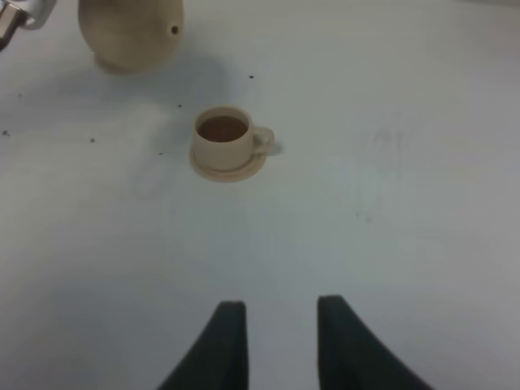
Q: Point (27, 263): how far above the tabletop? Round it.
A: 0 in.
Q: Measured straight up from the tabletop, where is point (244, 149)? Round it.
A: 1 in.
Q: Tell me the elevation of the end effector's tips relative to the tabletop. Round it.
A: 9 in.
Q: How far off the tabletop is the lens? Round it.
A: 14 in.
